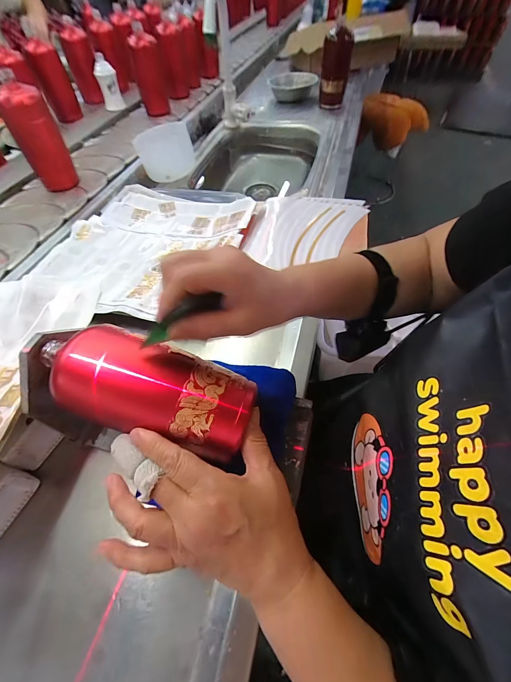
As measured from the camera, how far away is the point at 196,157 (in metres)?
0.826

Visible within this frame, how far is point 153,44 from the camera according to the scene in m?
0.895

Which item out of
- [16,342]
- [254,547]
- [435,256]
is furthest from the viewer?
[16,342]

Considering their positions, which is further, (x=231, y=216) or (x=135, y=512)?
(x=231, y=216)

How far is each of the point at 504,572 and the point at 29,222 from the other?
0.799 metres

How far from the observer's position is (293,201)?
1.926 feet

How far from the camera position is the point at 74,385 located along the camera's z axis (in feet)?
0.791

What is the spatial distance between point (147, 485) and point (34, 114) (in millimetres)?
691

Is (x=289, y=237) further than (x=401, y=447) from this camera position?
Yes

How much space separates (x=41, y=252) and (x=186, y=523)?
0.534 meters

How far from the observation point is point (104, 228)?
54.6 cm

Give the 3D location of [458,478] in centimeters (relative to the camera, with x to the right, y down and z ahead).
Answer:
(12.2, 8.2, 17.3)

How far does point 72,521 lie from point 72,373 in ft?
0.542

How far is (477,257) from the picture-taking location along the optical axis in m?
0.278

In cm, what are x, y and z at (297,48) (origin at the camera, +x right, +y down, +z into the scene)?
(17.6, -122.8, 121.2)

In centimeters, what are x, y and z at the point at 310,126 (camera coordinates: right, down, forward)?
(16.9, -66.0, 88.9)

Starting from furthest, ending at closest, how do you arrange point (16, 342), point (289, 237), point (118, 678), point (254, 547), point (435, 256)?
point (289, 237) > point (16, 342) > point (435, 256) > point (118, 678) > point (254, 547)

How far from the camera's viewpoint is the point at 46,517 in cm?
31.3

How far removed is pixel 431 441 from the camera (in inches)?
7.99

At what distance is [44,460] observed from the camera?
0.320m

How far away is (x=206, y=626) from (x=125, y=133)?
108.4cm

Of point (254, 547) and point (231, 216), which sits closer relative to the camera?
point (254, 547)

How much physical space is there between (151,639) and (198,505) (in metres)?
0.143
